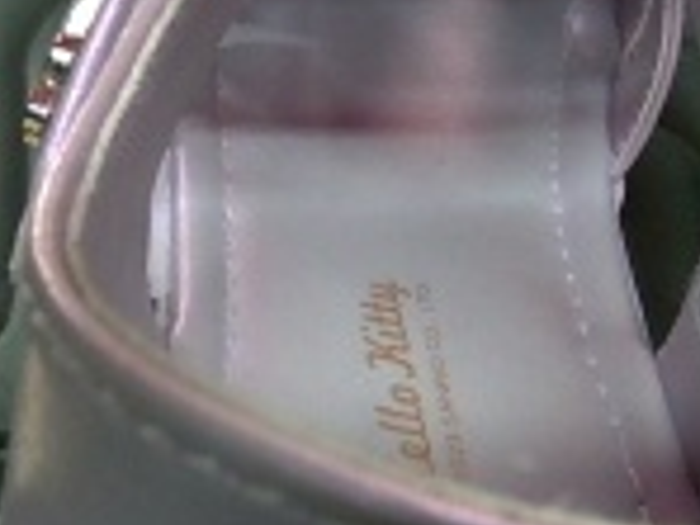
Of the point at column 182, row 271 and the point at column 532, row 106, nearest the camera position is the point at column 182, row 271.
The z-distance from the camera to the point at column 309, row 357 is 0.10 m.
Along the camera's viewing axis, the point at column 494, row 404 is 0.10 m out.
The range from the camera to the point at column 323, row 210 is 0.12 m.
